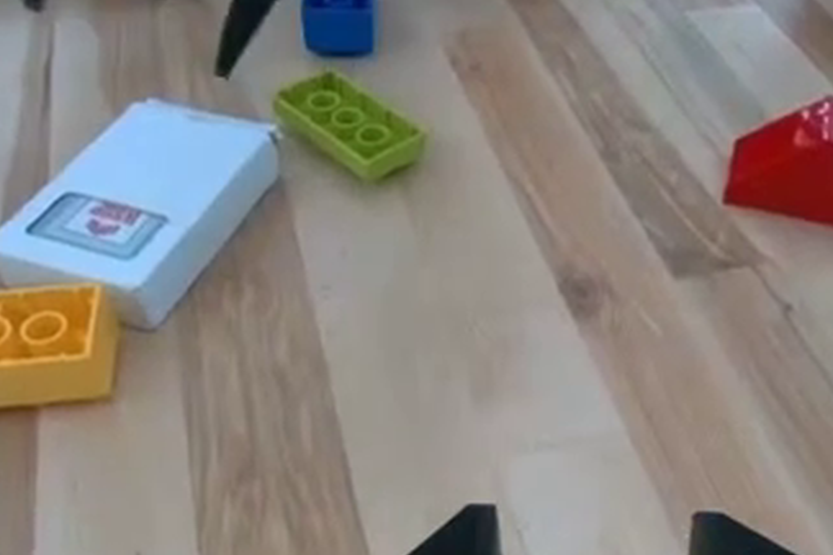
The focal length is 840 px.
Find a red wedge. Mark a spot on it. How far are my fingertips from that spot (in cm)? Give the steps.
Where the fingertips would meet: pixel (597, 541), depth ≈ 10.9 cm
Red wedge: pixel (808, 163), depth ≈ 32.2 cm
Forward = object depth - fingertip depth = 32.2 - 10.9 = 21.3 cm
Right of the fingertips ≈ 10.2 cm
Down from the fingertips ≈ -11.0 cm
Total distance = √(forward² + right² + down²) = √(21.3² + 10.2² + (-11.0)²) = 26.1 cm
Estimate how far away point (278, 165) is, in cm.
34.4
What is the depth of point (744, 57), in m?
0.416
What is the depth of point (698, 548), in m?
0.101
